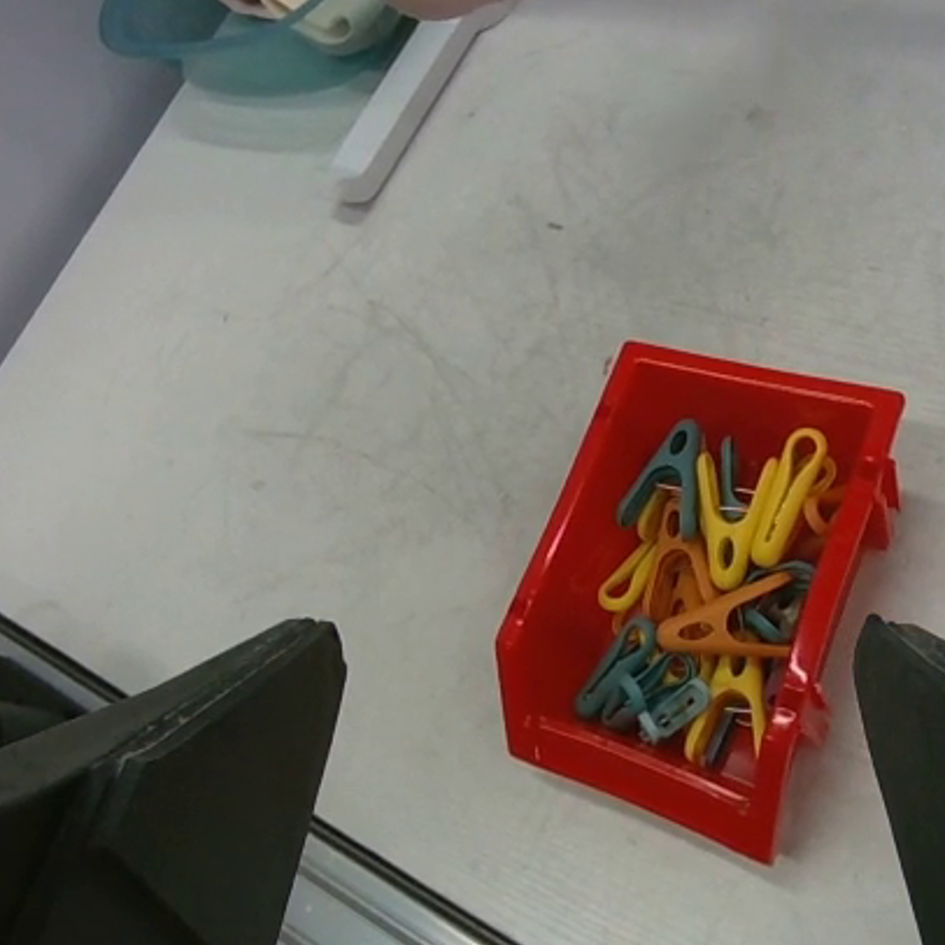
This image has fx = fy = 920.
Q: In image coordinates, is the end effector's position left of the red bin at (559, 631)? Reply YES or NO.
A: NO
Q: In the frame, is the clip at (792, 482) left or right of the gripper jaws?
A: Right
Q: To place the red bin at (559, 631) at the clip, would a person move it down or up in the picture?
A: Up
